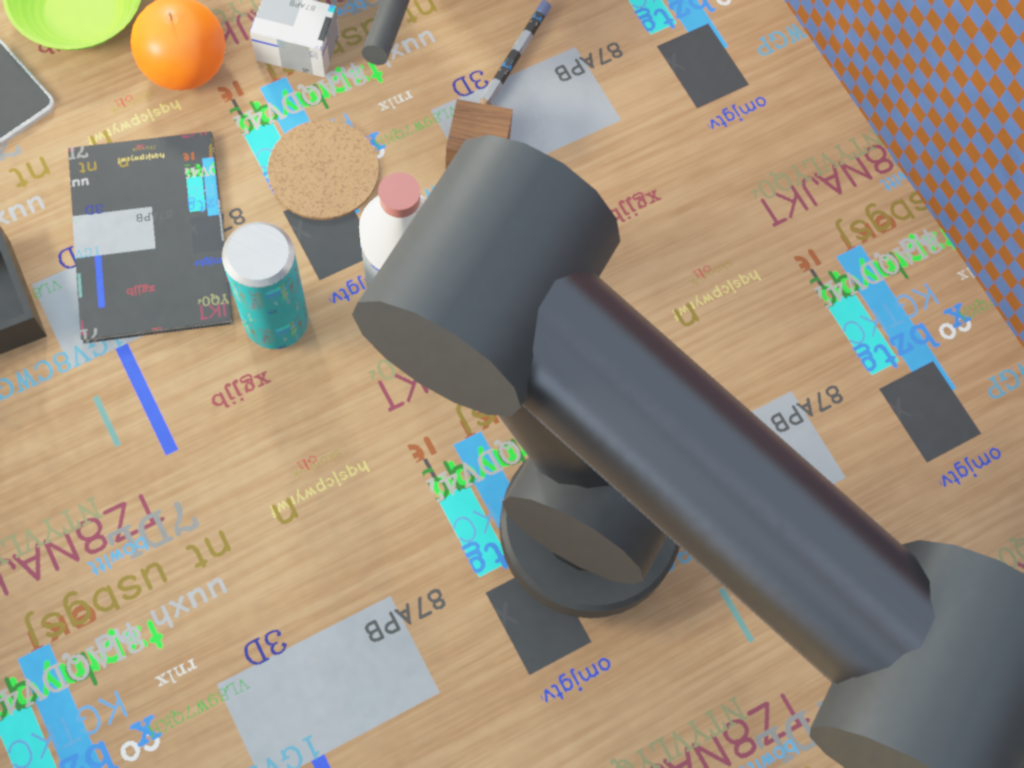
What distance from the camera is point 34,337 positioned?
3.824 ft

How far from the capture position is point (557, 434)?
795 mm

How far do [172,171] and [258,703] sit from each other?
0.453 meters

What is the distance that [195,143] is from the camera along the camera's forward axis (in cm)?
123.0

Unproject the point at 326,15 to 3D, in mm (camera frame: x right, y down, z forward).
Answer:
(-160, -317, 1239)

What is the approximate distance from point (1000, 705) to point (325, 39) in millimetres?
792

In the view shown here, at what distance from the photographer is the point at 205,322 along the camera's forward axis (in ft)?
3.853

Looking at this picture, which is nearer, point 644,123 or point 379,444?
point 379,444

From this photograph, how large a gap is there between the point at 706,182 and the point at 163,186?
46.5 centimetres

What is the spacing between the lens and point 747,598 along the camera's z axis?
0.780 m

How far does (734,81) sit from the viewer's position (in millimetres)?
1289

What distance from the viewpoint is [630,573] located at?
0.955 metres

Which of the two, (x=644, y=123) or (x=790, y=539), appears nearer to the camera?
(x=790, y=539)

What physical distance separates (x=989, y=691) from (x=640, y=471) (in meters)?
0.210

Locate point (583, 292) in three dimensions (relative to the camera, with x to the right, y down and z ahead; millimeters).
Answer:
(39, -49, 777)

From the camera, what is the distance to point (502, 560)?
3.703 ft

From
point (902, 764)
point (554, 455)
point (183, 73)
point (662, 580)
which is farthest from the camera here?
point (183, 73)

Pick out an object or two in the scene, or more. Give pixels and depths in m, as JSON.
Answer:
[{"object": "box", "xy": [295, 34], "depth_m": 1.231}, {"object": "can", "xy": [266, 284], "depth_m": 1.057}]
